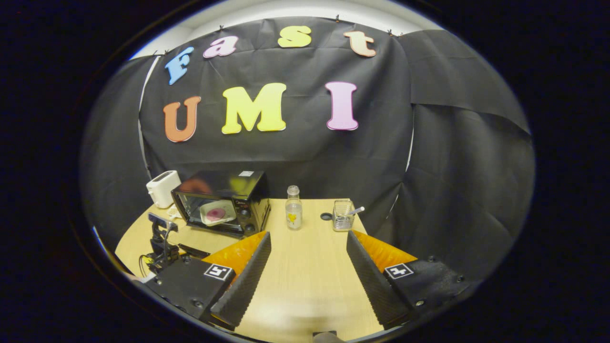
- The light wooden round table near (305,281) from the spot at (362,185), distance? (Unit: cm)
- 70.7cm
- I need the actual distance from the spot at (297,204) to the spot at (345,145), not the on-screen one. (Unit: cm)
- 47.5cm
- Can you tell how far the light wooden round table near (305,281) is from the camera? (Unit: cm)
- 32.6cm
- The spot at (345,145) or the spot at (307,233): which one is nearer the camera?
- the spot at (307,233)
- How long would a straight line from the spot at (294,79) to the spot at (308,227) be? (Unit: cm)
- 82.6cm
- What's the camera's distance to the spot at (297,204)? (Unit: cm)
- 52.0cm
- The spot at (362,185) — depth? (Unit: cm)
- 88.0cm
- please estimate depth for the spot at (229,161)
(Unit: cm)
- 78.4cm
